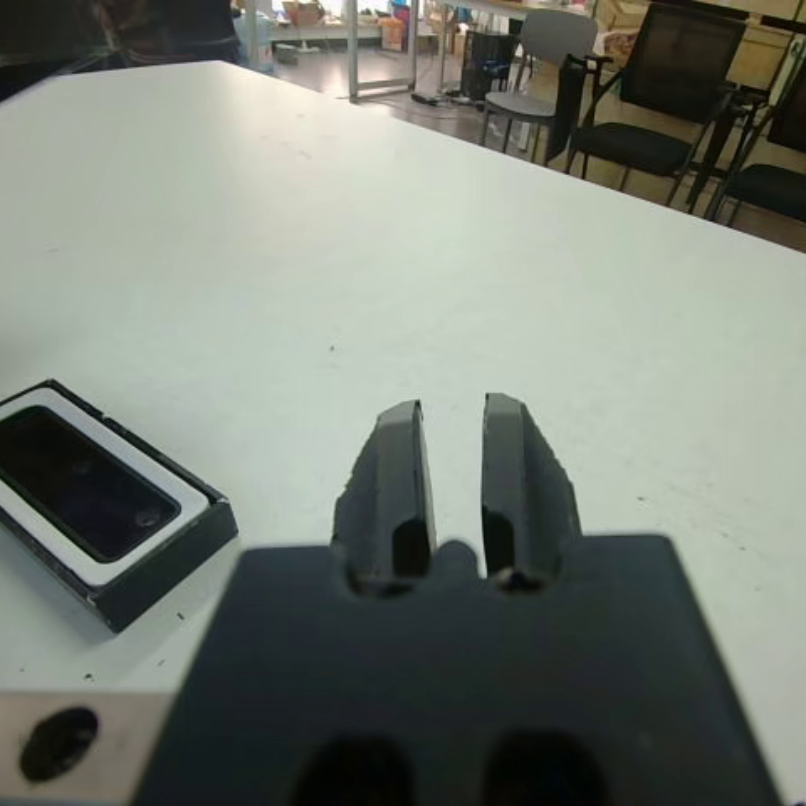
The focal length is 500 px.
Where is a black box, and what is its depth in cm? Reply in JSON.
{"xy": [121, 600], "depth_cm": 15.5}
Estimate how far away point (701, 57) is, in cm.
193.3
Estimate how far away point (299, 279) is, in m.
0.343
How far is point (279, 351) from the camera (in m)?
0.280
